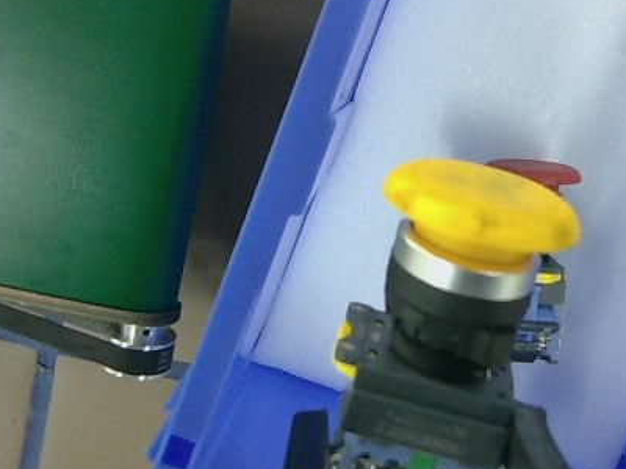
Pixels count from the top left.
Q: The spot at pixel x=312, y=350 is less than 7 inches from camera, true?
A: Nope
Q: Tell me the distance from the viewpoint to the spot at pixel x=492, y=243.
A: 5.5 inches
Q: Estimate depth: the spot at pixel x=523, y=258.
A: 5.8 inches
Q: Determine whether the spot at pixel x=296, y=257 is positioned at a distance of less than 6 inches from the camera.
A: Nope
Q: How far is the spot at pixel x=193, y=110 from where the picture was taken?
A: 10.8 inches
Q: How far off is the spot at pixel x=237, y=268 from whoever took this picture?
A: 9.7 inches
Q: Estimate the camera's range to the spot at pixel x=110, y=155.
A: 10.9 inches
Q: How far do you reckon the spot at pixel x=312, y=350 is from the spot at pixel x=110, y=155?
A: 4.5 inches
